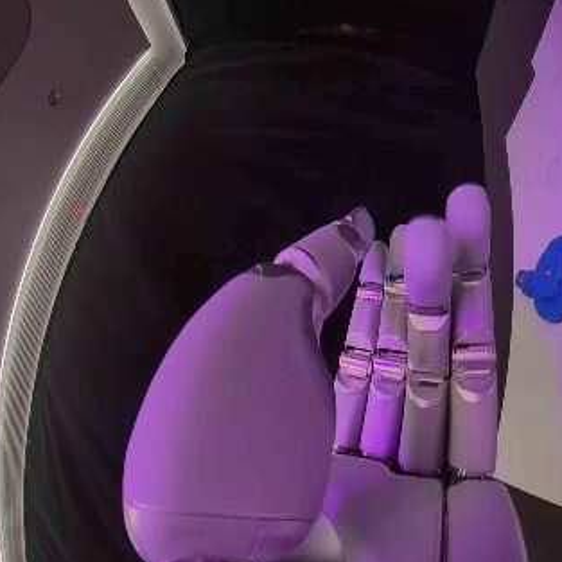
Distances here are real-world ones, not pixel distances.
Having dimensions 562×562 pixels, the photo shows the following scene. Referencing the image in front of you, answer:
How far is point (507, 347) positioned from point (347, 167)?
2.360ft

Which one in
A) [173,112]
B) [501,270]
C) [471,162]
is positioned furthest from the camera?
[173,112]

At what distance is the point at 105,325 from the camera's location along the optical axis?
89.5cm

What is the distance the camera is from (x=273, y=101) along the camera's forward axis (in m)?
1.038

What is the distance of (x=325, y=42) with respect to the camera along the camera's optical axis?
1125 millimetres

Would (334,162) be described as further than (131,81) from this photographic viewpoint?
No

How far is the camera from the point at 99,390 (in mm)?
808

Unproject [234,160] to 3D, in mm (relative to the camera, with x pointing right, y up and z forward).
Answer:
(-195, 393, 967)

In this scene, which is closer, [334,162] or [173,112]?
[334,162]

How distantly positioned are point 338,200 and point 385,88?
54.1 cm

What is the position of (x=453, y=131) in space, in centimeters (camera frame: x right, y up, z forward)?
(63.6, 47.9, 73.6)

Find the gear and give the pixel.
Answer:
(557,277)

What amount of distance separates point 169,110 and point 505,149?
161.9 cm

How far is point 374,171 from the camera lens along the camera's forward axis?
30.36 inches

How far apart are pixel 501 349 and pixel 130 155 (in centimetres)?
172.1

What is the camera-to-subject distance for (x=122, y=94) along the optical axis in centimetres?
130.9

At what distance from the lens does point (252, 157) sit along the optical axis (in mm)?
946

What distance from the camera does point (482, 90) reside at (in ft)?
1.067
